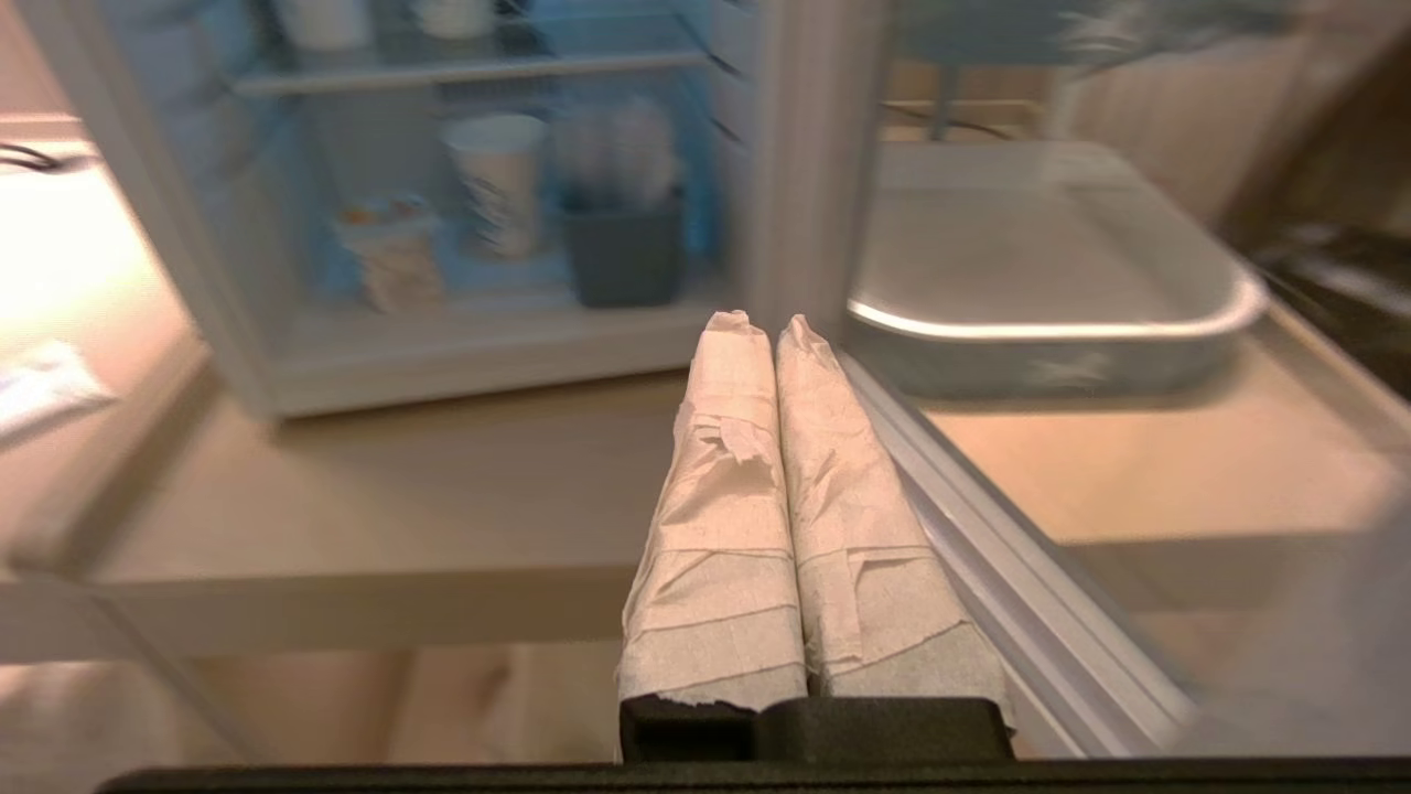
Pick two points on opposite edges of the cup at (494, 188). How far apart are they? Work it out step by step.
Actual size: about 10.2 cm
Opposite edges: (494, 115), (494, 253)
Size in pixels = 253 - 115 = 138 px
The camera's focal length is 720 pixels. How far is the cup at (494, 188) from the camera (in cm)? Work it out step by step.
Distance = focal length * actual size / size in pixels = 720 * 10.2 / 138 = 53.2 cm
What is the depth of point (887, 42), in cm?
33.5
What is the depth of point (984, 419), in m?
0.52
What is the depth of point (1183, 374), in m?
0.53
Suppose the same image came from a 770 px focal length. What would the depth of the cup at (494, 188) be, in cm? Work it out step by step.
Distance = focal length * actual size / size in pixels = 770 * 10.2 / 138 = 56.9 cm
